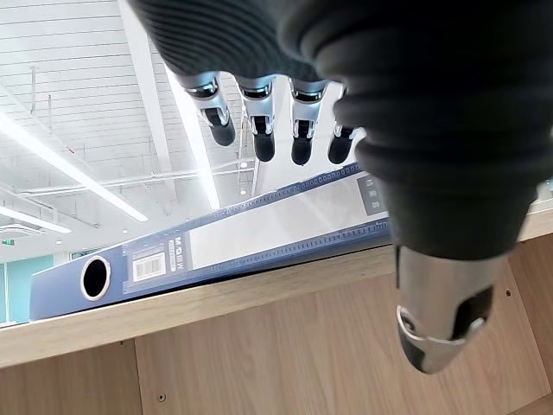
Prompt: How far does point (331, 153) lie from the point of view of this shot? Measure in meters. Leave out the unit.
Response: 0.161

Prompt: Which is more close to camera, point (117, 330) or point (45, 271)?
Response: point (117, 330)

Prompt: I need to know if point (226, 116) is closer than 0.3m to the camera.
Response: yes

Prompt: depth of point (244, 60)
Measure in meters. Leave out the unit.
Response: 0.084

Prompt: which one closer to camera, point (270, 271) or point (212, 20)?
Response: point (212, 20)

